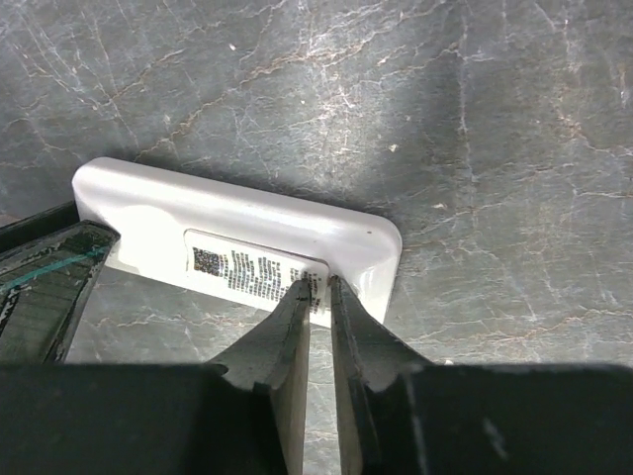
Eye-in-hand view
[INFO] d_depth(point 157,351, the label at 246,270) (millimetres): 78
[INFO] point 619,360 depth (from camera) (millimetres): 156
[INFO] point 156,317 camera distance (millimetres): 223
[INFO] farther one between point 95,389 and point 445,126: point 445,126
